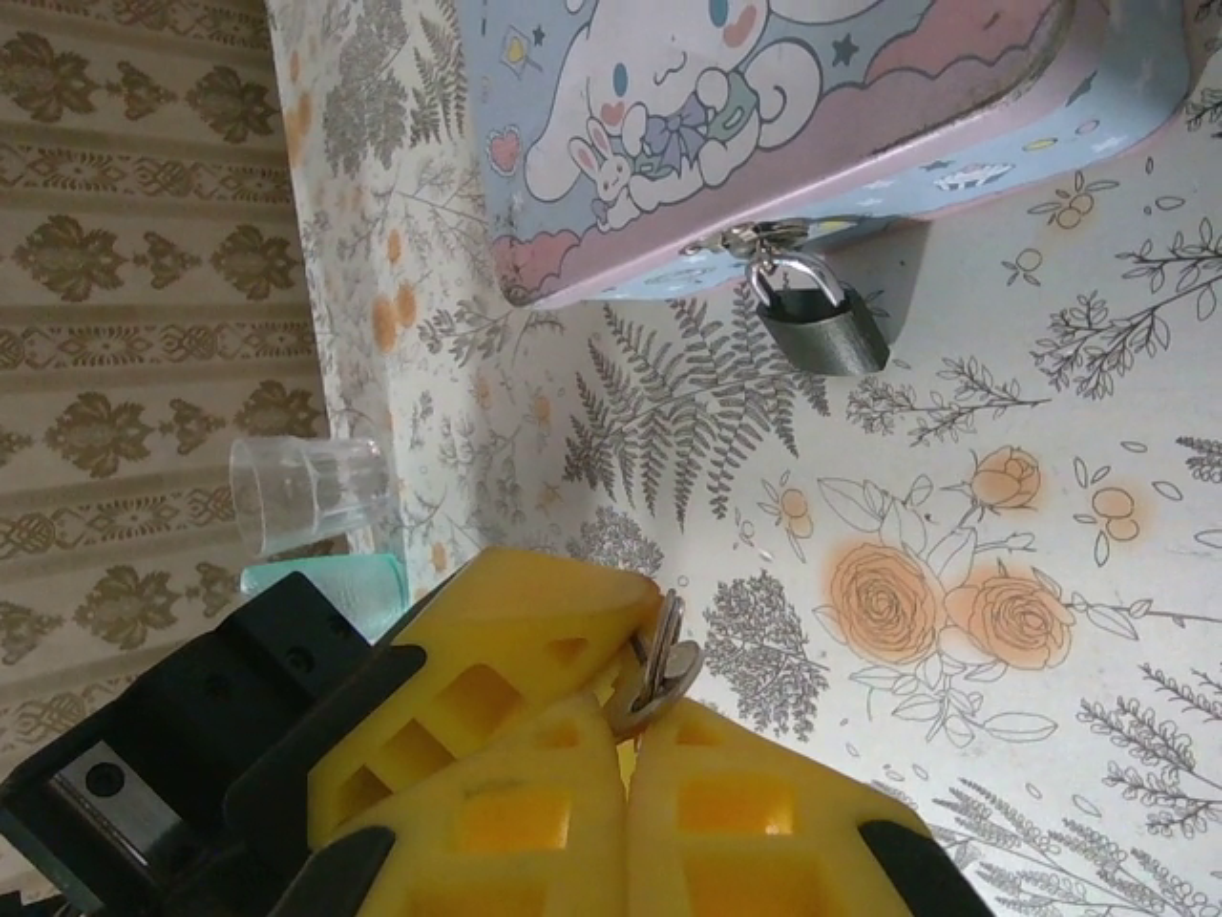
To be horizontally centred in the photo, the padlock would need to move left.
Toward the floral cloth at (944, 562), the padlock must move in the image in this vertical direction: down.
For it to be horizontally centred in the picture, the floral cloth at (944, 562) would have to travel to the left.
